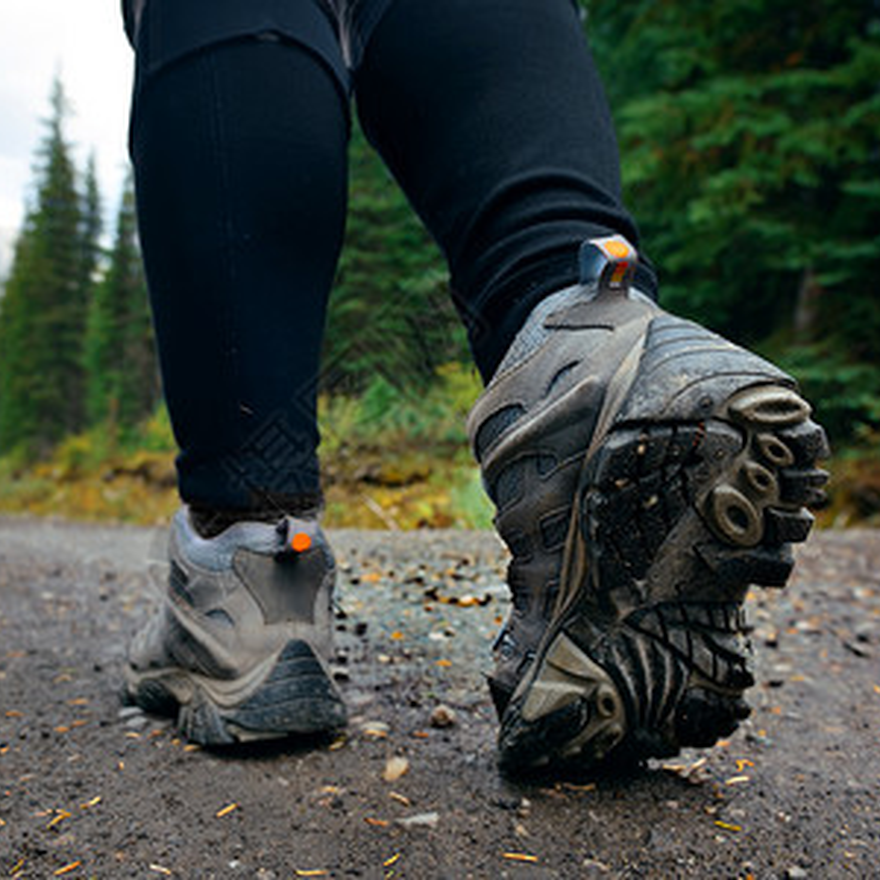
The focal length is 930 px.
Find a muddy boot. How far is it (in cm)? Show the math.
Position in the image: (635, 520)
Endpoints: (617, 761), (635, 256)
Span in pixels = √((635 − 617)² + (761 − 256)²) = 505 px
Real span ≈ 23.0 cm
Depth = focal length × real span / span in pixels = 930 × 23.0 / 505 = 42.4 cm
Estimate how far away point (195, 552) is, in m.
0.46
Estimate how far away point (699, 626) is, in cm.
42.3
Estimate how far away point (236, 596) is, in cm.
45.6
